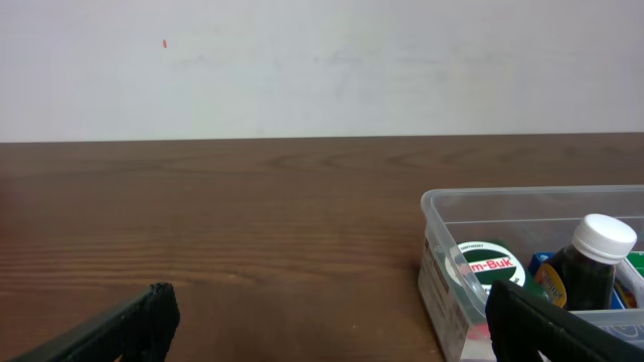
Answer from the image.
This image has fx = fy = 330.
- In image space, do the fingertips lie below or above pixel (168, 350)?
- above
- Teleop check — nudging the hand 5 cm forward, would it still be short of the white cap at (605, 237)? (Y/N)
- Y
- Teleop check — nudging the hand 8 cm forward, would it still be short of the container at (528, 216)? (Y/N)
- Y
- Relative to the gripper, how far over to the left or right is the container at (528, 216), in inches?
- right by 7.4 in
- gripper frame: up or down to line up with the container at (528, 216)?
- down
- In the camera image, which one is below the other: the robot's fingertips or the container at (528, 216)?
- the robot's fingertips
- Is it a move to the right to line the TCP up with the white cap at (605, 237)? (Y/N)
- Y
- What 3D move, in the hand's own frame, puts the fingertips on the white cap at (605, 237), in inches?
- right by 7.0 in, down by 2.0 in, forward by 3.9 in
